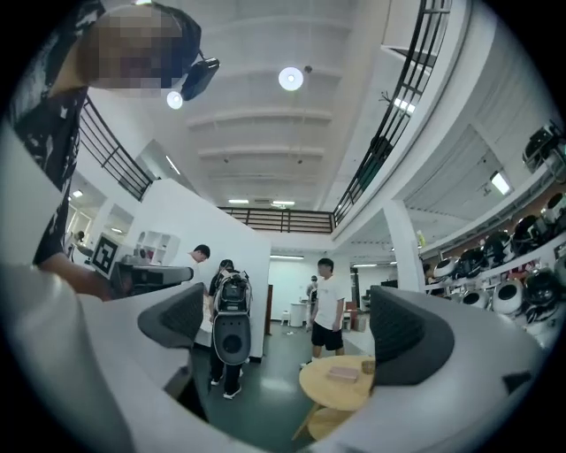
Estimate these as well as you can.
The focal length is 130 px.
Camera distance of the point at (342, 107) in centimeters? 304 cm
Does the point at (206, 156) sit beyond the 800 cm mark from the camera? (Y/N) N
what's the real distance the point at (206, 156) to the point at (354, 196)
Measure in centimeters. 610 cm
